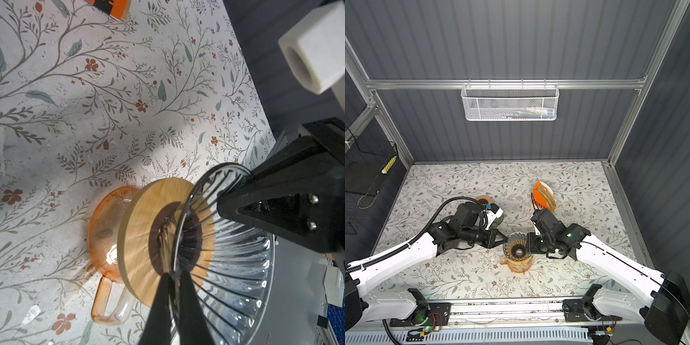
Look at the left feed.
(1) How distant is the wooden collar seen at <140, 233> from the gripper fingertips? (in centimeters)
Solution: Approximately 5.6 cm.
